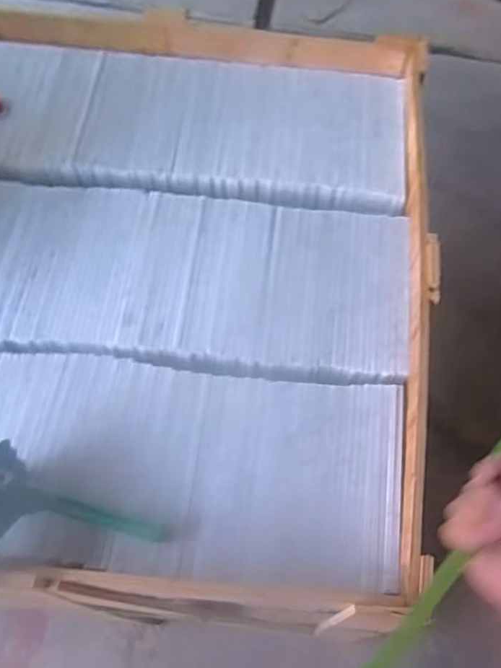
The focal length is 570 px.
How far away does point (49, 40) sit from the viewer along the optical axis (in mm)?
1302

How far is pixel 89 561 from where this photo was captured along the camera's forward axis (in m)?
0.730

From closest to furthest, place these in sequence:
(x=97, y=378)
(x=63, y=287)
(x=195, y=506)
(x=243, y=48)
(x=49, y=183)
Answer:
(x=195, y=506), (x=97, y=378), (x=63, y=287), (x=49, y=183), (x=243, y=48)

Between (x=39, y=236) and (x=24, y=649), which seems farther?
(x=24, y=649)

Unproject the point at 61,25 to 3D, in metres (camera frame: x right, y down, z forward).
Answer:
(-0.376, -0.609, 1.292)

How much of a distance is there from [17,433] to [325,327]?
19.14 inches

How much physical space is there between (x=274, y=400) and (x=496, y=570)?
0.480m

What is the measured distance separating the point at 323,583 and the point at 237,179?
73.4cm

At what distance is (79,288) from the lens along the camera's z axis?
3.188ft

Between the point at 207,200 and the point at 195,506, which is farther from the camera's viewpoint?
the point at 207,200

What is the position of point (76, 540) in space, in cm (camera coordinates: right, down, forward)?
(-22.6, 27.6, 73.6)

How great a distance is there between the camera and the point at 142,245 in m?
1.010

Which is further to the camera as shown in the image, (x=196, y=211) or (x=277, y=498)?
(x=196, y=211)

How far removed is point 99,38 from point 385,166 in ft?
2.122

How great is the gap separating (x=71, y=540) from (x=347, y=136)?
867mm

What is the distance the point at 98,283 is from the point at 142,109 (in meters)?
0.413

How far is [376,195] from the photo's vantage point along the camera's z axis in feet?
3.531

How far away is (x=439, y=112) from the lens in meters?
2.439

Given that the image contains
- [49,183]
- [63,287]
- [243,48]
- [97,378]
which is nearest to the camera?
[97,378]

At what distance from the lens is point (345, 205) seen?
3.607 ft

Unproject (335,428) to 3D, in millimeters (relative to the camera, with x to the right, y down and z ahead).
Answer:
(128, 144, 829)

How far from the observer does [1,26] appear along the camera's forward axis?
1278mm

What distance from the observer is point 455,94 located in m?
2.431
